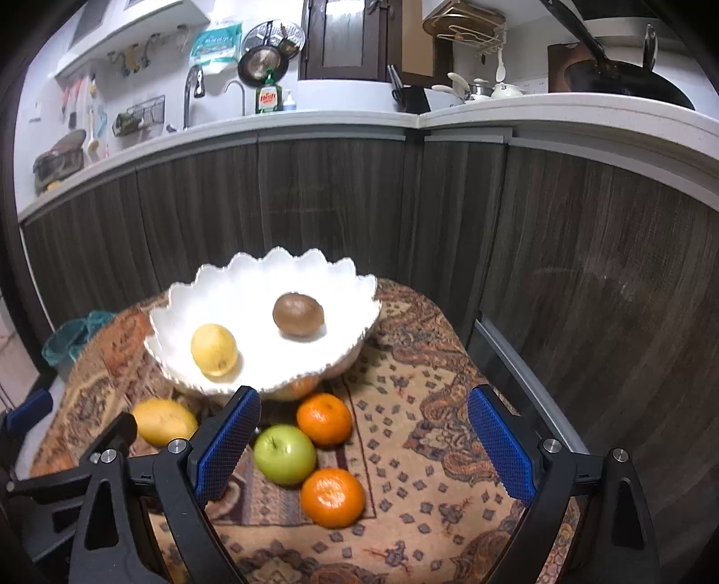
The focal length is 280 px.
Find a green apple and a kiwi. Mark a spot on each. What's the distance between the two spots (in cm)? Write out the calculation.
Green apple: at (286, 457), depth ≈ 17.4 cm
Kiwi: at (298, 315), depth ≈ 32.3 cm
Gap across the image ≈ 10.2 cm
Depth gap = 32.3 - 17.4 = 14.9 cm
Total distance = sqrt(gap across the image^2 + depth gap^2) = sqrt(10.2^2 + 14.9^2) = 18.1 cm
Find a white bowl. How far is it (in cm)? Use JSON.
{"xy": [236, 297], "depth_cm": 39.3}
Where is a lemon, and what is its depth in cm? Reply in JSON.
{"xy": [213, 347], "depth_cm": 25.4}
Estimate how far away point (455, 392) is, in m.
0.27
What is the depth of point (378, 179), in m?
0.71
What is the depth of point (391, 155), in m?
0.68
